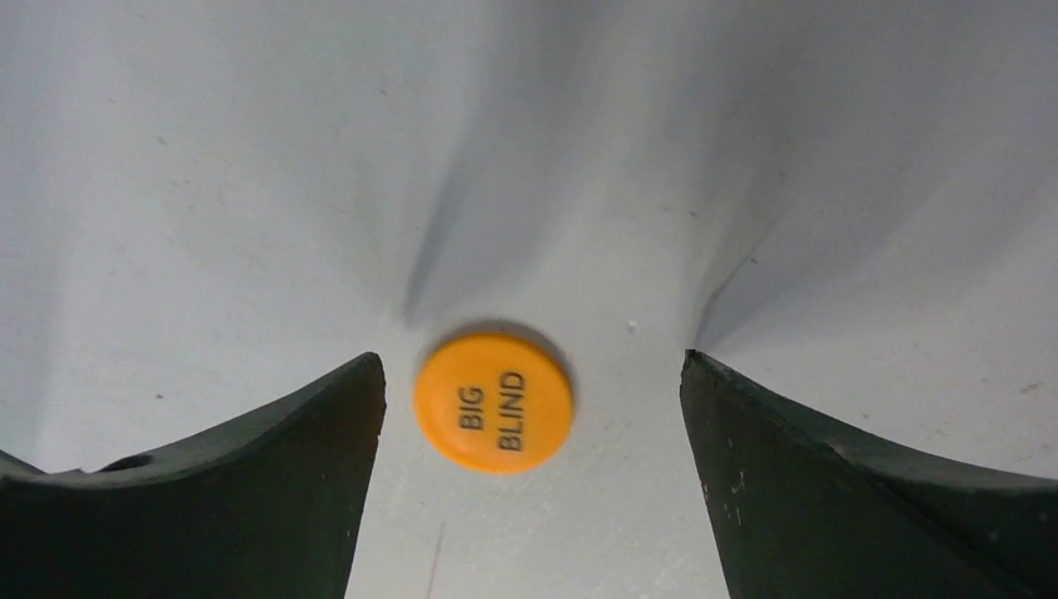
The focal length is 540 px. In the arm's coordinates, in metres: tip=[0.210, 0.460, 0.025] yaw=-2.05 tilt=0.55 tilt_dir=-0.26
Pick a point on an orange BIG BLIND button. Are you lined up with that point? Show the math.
Orange BIG BLIND button: at (494, 393)
Spot straight below the gripper: (534, 353)
Offset right in the picture ≈ -0.012 m
Offset up in the picture ≈ -0.014 m
Picture right, in the arm's axes = (cos(yaw), sin(yaw)) = (cos(-2.05), sin(-2.05)) = (-0.461, -0.887)
Picture up, in the arm's axes = (-sin(yaw), cos(yaw)) = (0.887, -0.461)
Move = offset right * picture right + offset up * picture up = -0.012 * (-0.461, -0.887) + (-0.014) * (0.887, -0.461) = (-0.007, 0.017) m
Goal = tip + move = (0.210, 0.460) + (-0.007, 0.017) = (0.203, 0.477) m
Distance to move = sqrt((-0.007)^2 + 0.017^2) = 0.018 m
Lined up (within 0.02 m)? 0.018 < 0.02, so yes
